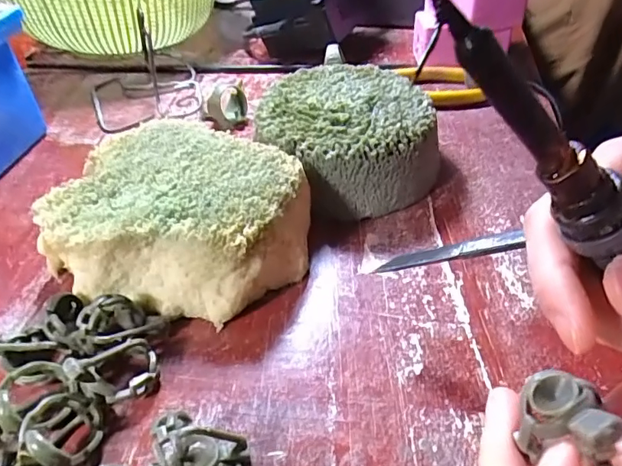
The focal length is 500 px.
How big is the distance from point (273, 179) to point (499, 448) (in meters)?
0.16

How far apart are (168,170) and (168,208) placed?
2.9 centimetres

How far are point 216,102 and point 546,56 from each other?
0.47 meters

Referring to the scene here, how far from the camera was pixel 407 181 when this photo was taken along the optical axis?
27.0cm

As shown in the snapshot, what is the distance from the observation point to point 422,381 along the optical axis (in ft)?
0.66

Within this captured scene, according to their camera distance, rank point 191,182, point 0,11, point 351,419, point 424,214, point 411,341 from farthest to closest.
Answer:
1. point 0,11
2. point 424,214
3. point 191,182
4. point 411,341
5. point 351,419

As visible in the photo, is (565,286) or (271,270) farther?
(271,270)

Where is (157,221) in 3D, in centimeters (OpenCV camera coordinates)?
(-6.5, -0.5, 22.0)

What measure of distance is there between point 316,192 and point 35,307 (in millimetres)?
143

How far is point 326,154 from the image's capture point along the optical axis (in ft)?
0.83

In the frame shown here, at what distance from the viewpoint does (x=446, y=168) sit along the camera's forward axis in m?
0.30

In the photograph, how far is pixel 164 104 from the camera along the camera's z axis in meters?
0.38

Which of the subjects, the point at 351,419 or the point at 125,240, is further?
the point at 125,240

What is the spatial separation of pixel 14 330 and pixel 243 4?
389 millimetres

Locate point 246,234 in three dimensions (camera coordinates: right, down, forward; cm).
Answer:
(-2.7, 0.1, 21.8)

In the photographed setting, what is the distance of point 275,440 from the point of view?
0.615 feet

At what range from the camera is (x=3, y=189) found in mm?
317

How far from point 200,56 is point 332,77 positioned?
0.610ft

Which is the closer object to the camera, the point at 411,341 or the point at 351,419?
the point at 351,419

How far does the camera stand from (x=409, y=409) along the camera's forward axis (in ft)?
0.63

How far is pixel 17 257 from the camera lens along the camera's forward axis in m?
0.27

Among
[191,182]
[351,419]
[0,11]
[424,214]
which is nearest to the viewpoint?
[351,419]

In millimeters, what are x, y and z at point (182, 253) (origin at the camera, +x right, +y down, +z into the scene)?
(-54, 9, 219)
